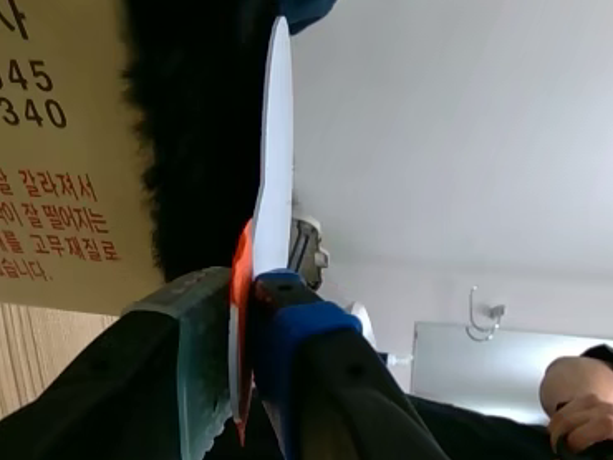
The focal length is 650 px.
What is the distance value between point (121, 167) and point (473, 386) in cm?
248.3

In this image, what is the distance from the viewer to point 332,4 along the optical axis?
616 mm

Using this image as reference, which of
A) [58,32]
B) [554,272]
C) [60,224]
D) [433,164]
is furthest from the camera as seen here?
[554,272]

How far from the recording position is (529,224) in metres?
2.058

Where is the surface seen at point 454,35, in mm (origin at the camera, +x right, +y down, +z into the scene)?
(309, -404, 1379)

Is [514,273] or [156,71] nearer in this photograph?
[156,71]

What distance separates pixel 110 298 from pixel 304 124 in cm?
160.2

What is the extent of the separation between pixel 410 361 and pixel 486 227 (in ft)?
2.120

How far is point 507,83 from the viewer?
58.71 inches

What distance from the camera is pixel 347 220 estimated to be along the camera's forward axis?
220.1 cm

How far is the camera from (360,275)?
2.521m

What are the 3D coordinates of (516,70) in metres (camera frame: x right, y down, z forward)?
(0.461, -0.350, 1.449)

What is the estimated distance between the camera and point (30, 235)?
0.148 metres

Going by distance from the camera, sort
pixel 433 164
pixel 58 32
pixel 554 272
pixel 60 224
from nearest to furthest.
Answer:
pixel 58 32, pixel 60 224, pixel 433 164, pixel 554 272

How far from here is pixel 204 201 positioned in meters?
0.130

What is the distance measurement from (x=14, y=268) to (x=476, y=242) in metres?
2.168

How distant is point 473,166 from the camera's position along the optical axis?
1817 mm

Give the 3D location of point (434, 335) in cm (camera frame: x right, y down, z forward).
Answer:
(49.1, 40.5, 246.5)

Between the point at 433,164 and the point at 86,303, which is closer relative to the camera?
the point at 86,303

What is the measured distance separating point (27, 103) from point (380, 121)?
1.598 m

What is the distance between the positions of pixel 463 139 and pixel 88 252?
164.3cm

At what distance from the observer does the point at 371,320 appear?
2483mm

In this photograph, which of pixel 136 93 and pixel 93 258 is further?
pixel 93 258
